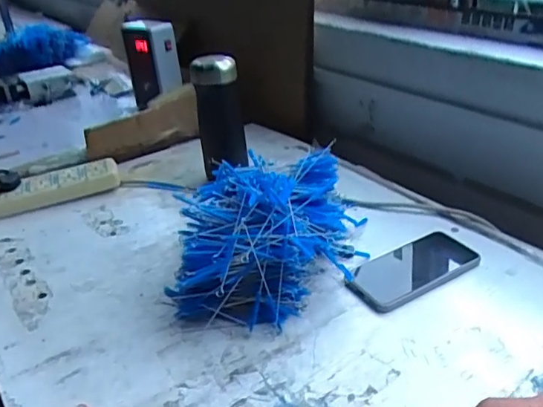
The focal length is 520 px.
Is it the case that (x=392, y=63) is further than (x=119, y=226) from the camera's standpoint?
Yes

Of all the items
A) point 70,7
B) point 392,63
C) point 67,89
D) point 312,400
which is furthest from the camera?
point 70,7

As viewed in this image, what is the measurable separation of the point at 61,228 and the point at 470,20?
2.392ft

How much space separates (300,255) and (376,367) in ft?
0.457

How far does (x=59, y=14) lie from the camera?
229.6cm

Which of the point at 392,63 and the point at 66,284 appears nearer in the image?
the point at 66,284

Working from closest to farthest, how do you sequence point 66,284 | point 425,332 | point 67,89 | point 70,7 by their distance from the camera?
point 425,332 < point 66,284 < point 67,89 < point 70,7

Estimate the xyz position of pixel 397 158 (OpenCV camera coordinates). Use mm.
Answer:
(252, -90, 1037)

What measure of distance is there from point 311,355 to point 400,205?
1.106ft

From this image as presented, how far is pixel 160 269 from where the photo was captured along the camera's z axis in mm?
696

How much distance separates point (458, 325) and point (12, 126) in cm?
105.9

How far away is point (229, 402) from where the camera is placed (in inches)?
19.47

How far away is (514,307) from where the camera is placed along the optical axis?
568mm

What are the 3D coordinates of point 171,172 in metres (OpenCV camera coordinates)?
(-0.180, -0.055, 0.955)

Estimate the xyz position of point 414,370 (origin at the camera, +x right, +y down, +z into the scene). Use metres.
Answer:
(0.142, 0.166, 0.512)

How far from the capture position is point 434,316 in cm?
57.4

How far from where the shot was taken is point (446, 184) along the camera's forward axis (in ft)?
3.157

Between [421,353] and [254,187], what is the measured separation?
26.7cm

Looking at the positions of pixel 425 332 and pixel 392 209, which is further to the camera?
pixel 392 209

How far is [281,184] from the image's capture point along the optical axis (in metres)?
0.631

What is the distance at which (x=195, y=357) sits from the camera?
548 millimetres

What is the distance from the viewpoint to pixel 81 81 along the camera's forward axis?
146.5cm

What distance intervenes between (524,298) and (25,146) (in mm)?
942
